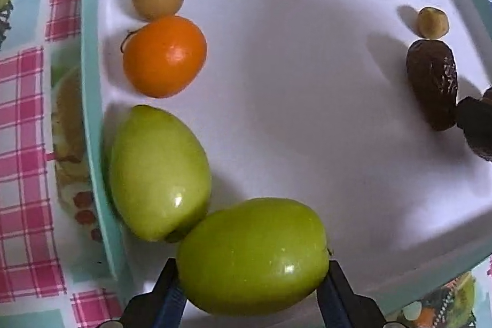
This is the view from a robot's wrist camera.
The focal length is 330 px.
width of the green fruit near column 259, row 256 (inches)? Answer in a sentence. The width of the green fruit near column 259, row 256 is 1.9 inches.
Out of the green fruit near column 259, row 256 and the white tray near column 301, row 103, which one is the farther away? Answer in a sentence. In this photo, of the green fruit near column 259, row 256 and the white tray near column 301, row 103, the more distant one is the white tray.
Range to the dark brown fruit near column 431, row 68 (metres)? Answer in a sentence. The dark brown fruit near column 431, row 68 sits 0.157 metres from the camera.
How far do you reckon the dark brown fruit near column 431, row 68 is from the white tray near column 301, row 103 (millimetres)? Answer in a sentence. The estimated distance from the white tray near column 301, row 103 to the dark brown fruit near column 431, row 68 is 81 millimetres.
